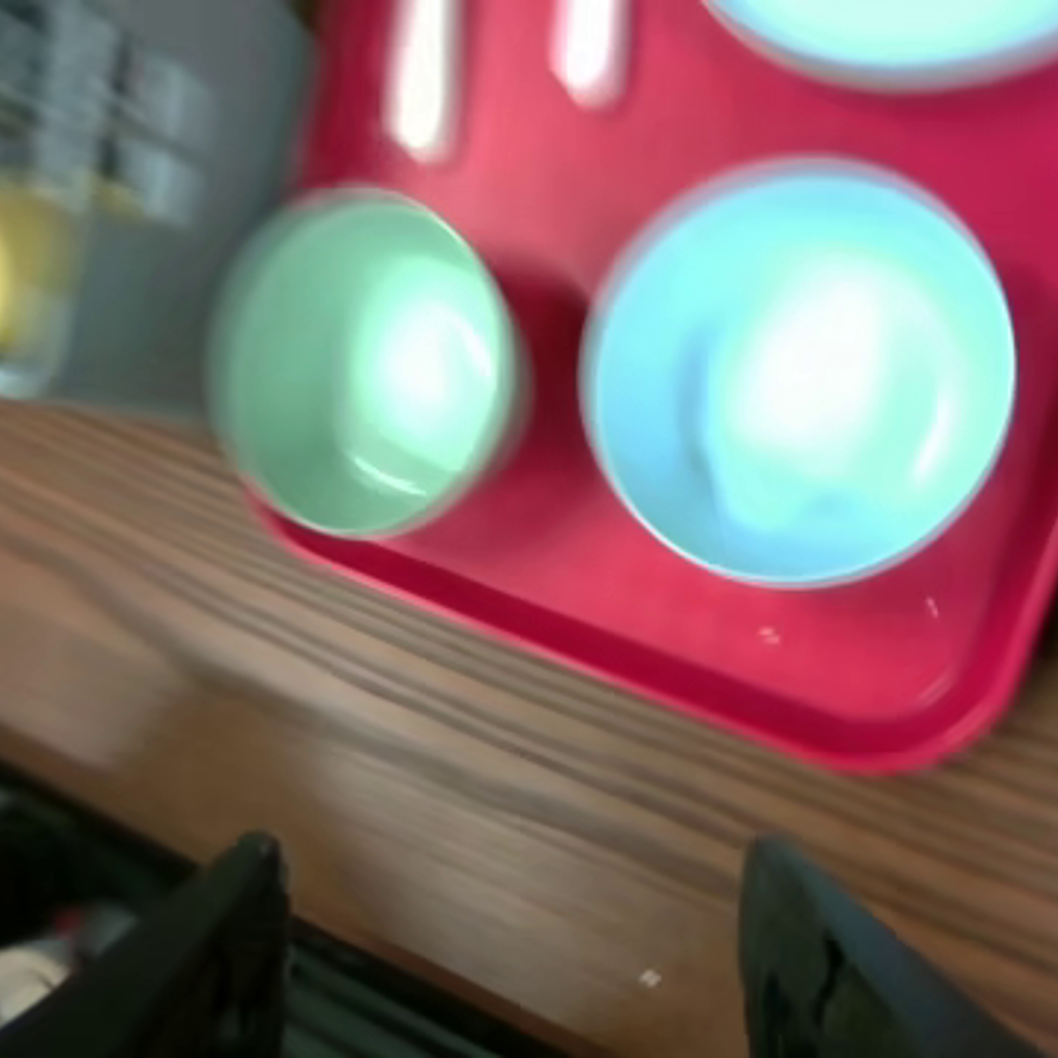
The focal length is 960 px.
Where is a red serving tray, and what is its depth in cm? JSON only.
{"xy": [862, 674], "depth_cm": 31.1}
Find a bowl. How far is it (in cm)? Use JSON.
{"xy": [797, 386], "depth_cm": 31.4}
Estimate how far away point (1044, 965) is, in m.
0.29
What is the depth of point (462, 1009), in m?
0.38
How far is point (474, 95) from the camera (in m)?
0.36
